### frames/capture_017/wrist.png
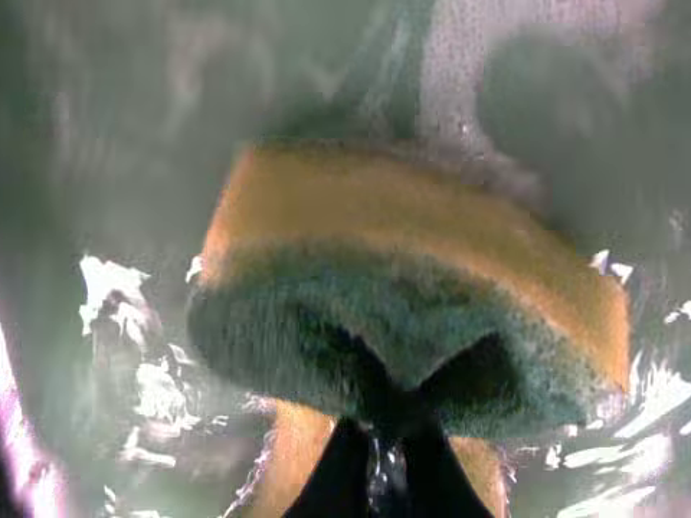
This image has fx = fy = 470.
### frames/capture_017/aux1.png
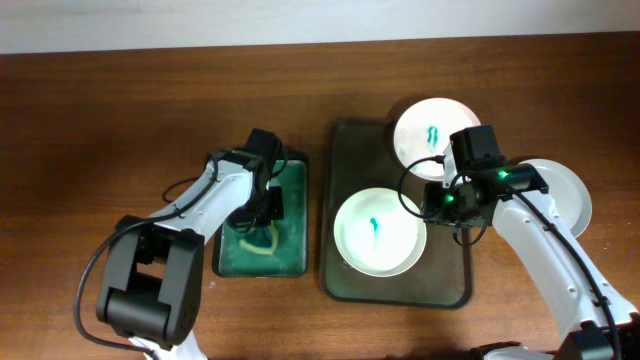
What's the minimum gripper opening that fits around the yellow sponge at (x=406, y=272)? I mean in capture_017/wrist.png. around 4.2 cm
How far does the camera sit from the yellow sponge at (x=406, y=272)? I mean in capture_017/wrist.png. around 7.1 cm
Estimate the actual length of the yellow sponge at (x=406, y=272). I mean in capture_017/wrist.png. around 7.7 cm
